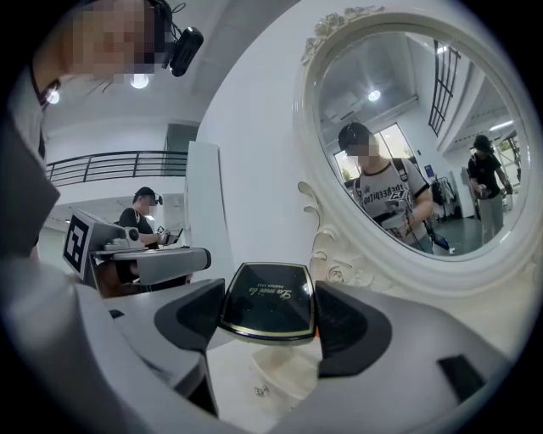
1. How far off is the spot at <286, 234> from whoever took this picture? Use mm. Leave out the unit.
383
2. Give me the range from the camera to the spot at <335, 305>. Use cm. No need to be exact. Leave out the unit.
7
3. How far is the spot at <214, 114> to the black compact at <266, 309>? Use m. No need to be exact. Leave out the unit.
1.85
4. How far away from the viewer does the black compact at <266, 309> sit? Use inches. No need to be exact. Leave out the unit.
3
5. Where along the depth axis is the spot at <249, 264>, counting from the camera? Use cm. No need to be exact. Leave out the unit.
12
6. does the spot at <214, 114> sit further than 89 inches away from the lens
No
